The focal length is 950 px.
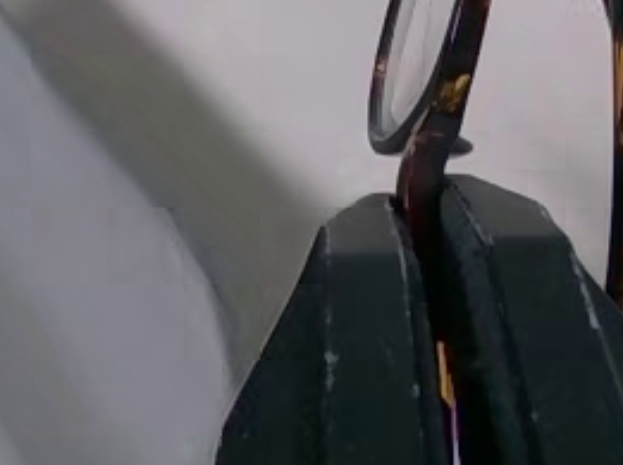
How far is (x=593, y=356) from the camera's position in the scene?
6.8 centimetres

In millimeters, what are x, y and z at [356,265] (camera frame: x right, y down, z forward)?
(4, 3, 77)

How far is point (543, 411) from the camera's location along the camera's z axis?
63 mm

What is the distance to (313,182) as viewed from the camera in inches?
7.88

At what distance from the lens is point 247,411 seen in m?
0.069

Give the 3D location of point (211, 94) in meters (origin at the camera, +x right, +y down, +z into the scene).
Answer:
(-0.024, -0.033, 0.223)

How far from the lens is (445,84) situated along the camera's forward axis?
0.299 ft

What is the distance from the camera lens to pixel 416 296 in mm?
74

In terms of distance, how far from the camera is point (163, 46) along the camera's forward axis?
237 millimetres

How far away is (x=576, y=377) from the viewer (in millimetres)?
66

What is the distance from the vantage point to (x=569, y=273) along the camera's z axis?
74mm

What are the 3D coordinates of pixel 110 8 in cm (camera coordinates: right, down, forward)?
(-5.4, -6.1, 25.2)
